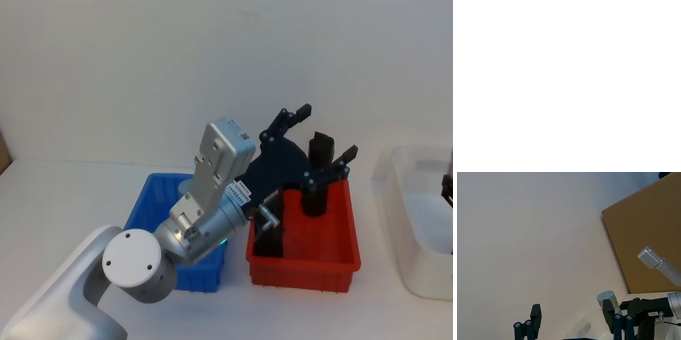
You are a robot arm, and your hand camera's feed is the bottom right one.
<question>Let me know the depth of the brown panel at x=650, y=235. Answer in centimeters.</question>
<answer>75.2 centimeters</answer>
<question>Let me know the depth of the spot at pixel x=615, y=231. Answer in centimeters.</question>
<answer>86.5 centimeters</answer>
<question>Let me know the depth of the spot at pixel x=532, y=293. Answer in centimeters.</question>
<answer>51.6 centimeters</answer>
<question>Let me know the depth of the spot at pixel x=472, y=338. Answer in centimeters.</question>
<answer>37.7 centimeters</answer>
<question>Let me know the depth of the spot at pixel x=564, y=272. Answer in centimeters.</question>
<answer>63.2 centimeters</answer>
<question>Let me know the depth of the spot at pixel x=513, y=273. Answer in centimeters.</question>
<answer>48.9 centimeters</answer>
